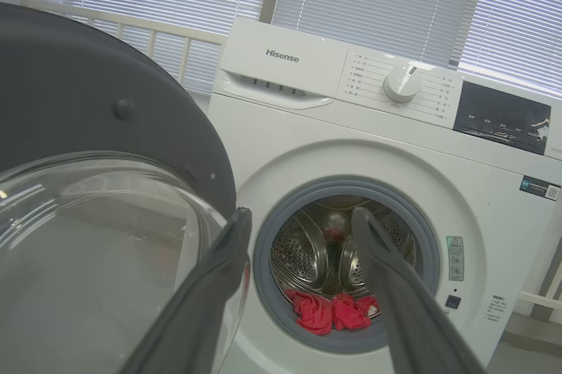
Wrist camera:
How wide is the white dial, for grasping purposes? Use a full sentence.
=> A grasp on the white dial requires a jaw opening of about 6.2 cm.
